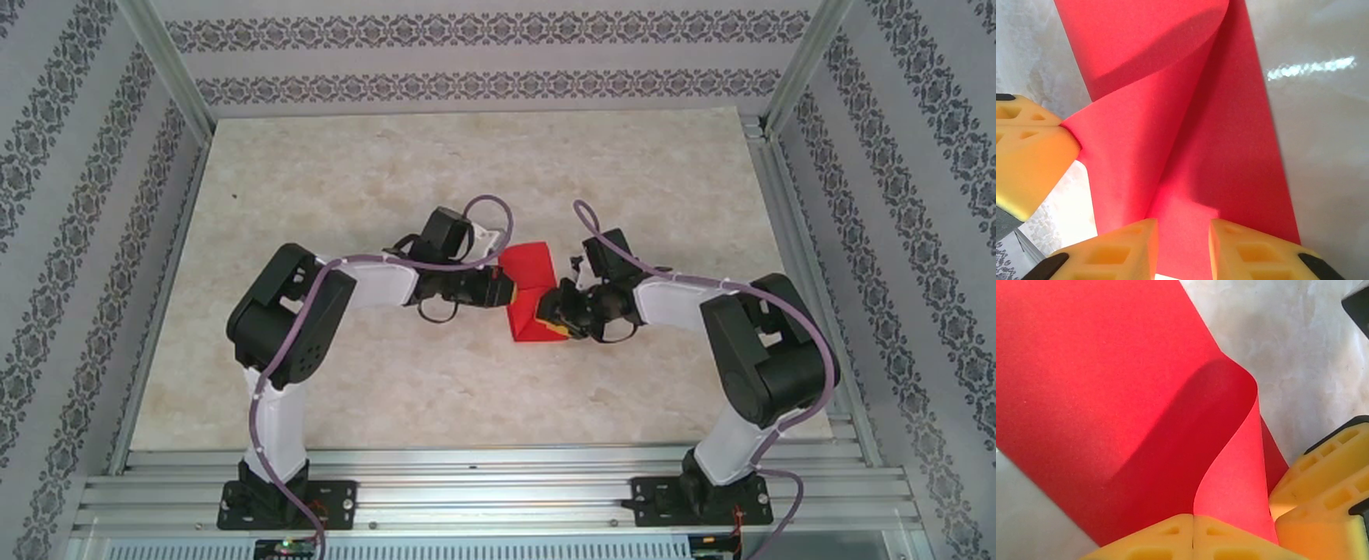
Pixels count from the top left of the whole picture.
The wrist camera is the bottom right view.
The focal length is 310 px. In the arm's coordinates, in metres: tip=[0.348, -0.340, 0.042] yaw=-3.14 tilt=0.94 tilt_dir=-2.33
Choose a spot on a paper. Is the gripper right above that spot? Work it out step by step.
Paper: at (1062, 344)
Going straight down, the gripper lands at: (1150, 521)
Gap right in the picture ~ -0.035 m
Gap up in the picture ~ 0.056 m
Picture right, in the arm's axes = (cos(yaw), sin(yaw)) = (cos(-3.14), sin(-3.14)) = (-1.000, -0.002)
Picture up, in the arm's axes = (-sin(yaw), cos(yaw)) = (0.002, -1.000)
Move = gap right * picture right + gap up * picture up = -0.035 * (-1.000, -0.002) + 0.056 * (0.002, -1.000) = (0.035, -0.056) m
Target = tip + move = (0.348, -0.340) + (0.035, -0.056) = (0.383, -0.396) m
Distance to move = sqrt(0.035**2 + (-0.056)**2) = 0.066 m
Lined up (within 0.02 m)? 0.066 >= 0.02, so no
